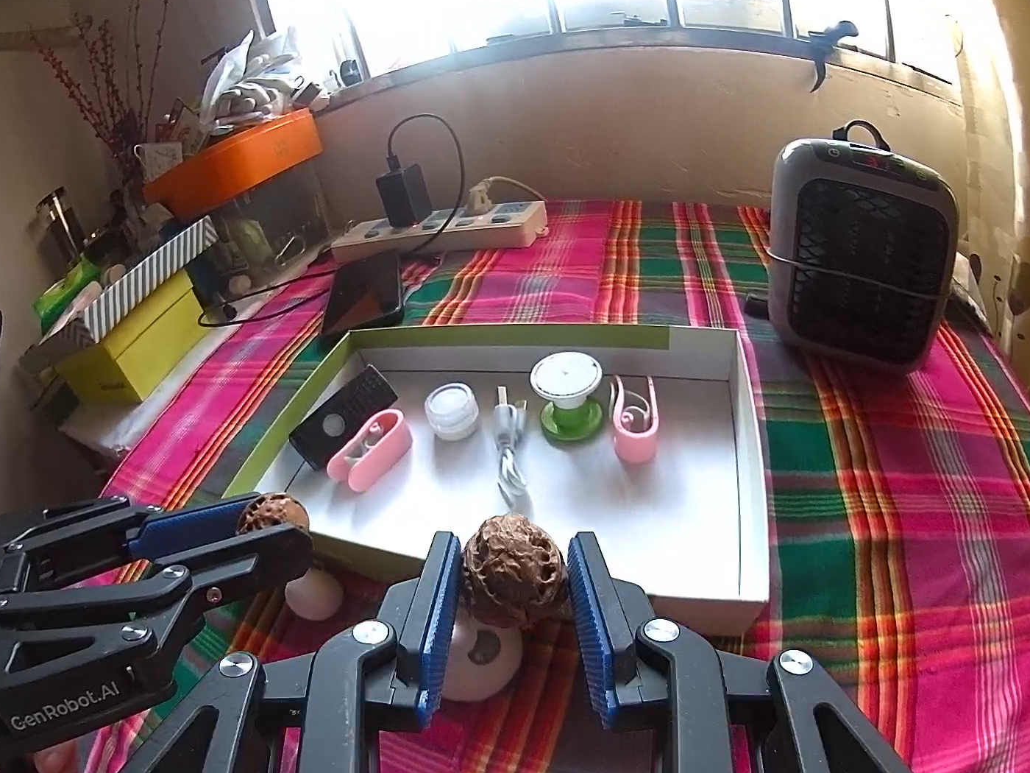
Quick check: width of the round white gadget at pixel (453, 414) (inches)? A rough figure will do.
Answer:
1 in.
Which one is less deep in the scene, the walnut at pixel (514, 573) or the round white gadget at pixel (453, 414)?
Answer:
The walnut.
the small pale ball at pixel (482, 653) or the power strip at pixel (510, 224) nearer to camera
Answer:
The small pale ball.
